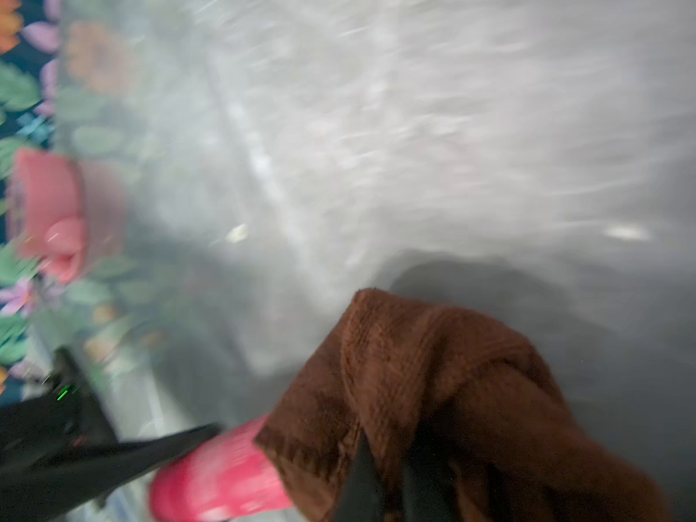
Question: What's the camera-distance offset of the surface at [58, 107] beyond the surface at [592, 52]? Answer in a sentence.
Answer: Compared with the surface at [592, 52], the surface at [58, 107] is farther from the lens by 373 millimeters.

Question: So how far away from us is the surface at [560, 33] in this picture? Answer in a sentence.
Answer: The distance from the camera to the surface at [560, 33] is 76 millimeters.

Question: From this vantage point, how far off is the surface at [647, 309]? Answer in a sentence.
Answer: Seen from the camera, the surface at [647, 309] lies at a depth of 66 millimeters.

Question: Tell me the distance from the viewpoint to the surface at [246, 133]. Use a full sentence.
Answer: The distance from the camera to the surface at [246, 133] comes out to 170 millimeters.

